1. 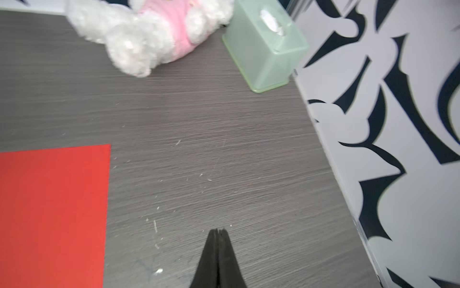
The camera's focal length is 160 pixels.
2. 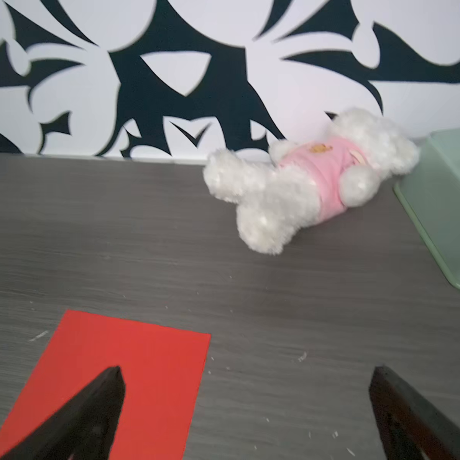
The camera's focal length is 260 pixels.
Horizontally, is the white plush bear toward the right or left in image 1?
left

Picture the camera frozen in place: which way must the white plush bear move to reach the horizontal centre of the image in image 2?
left

